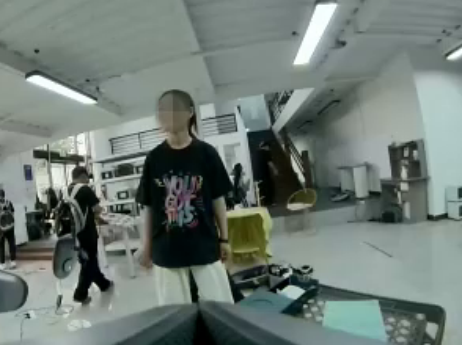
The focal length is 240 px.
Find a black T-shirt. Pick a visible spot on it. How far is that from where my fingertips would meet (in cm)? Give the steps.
Where the fingertips would meet: at (182, 297), depth ~ 10.7 cm
Black T-shirt: at (187, 199), depth ~ 117.8 cm
Forward = object depth - fingertip depth = 117.8 - 10.7 = 107.1 cm
Right of the fingertips ~ -4.2 cm
Down from the fingertips ~ 1.7 cm
Straight-line distance = sqrt(forward**2 + right**2 + down**2) = sqrt(107.1**2 + (-4.2)**2 + 1.7**2) = 107.2 cm
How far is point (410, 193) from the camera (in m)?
3.08
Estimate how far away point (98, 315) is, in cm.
206.3
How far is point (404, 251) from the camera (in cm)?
223.5
